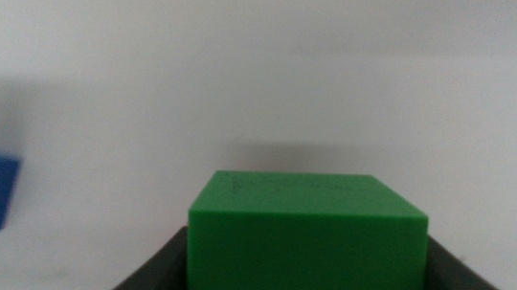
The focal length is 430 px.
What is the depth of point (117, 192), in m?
0.266
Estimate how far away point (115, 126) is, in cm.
26.6
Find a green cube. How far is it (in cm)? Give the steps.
Pixel: (306, 248)
Edge pixels: (188, 245), (426, 245)
Apparent size = 426 - 188 = 238 px
Actual size: about 5.5 cm
Distance = focal length * actual size / apparent size = 430 * 5.5 / 238 = 9.9 cm
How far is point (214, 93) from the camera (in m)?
0.264
